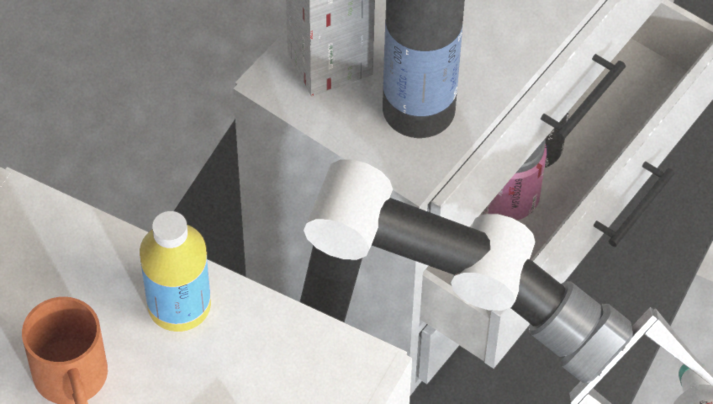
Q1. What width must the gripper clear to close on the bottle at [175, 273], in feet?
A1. 0.2 ft.

